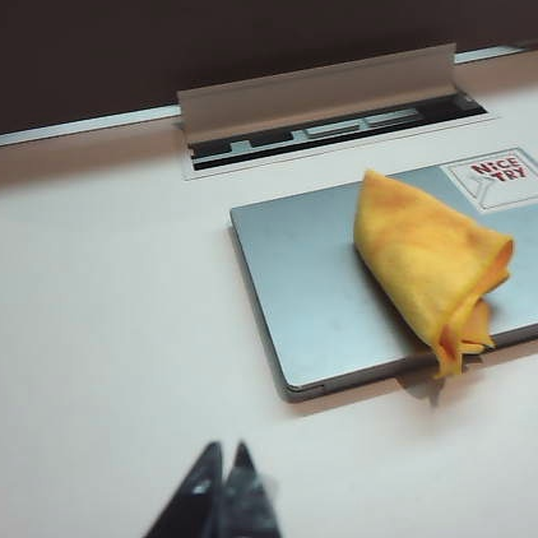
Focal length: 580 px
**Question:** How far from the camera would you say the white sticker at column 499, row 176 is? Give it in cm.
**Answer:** Close to 58.8 cm.

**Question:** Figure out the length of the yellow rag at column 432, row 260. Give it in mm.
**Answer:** Approximately 142 mm.

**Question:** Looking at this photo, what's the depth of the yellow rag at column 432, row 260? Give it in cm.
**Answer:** 42.5 cm.

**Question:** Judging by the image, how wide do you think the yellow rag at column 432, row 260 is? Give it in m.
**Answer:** I'd estimate 0.090 m.

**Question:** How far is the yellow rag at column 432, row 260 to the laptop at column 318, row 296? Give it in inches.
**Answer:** Just about 4.0 in.

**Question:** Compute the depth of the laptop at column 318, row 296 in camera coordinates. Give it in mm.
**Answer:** That's 476 mm.

